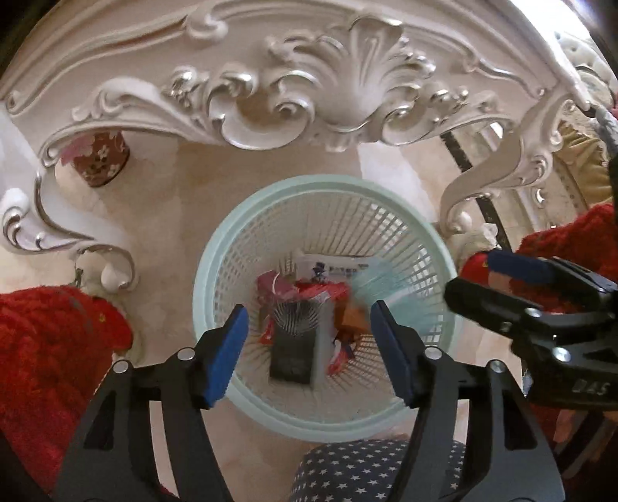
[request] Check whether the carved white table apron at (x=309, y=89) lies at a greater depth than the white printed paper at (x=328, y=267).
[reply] No.
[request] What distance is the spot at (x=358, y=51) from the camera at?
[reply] 10.7cm.
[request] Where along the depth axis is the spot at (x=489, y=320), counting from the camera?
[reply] 7.4cm.
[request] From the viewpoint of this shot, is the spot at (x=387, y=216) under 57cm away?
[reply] Yes.
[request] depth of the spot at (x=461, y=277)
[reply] 44.2cm.
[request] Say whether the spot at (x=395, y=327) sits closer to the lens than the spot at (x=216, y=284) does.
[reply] Yes.
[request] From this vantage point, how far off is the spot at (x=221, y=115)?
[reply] 14.1cm.
